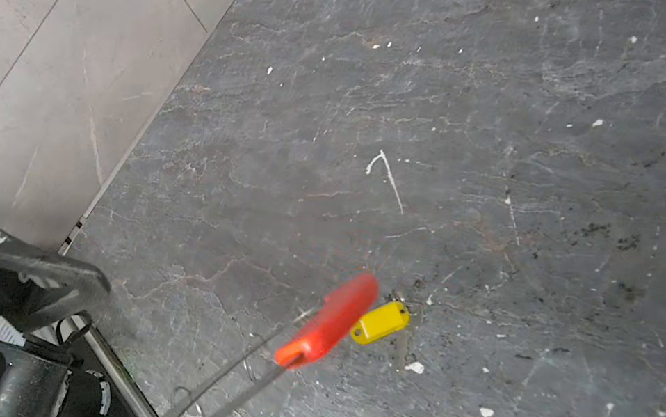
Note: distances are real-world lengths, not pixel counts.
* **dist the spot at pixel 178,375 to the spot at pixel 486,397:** 27.5 cm
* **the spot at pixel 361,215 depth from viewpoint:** 47.1 cm
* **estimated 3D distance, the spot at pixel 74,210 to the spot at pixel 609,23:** 67.4 cm
